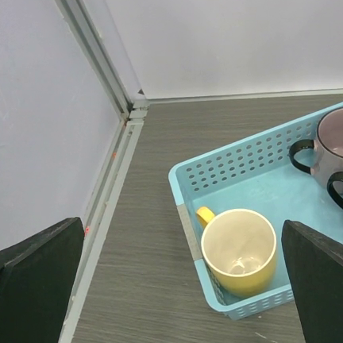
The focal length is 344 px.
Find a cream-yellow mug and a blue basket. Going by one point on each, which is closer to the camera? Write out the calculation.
Cream-yellow mug: at (240, 248), depth ≈ 42.0 cm
Blue basket: at (248, 164), depth ≈ 50.5 cm
Compare the depths: 42.0 < 50.5
Closer: cream-yellow mug
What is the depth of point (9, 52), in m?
0.453
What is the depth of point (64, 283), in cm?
12.8
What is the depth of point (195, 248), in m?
0.395
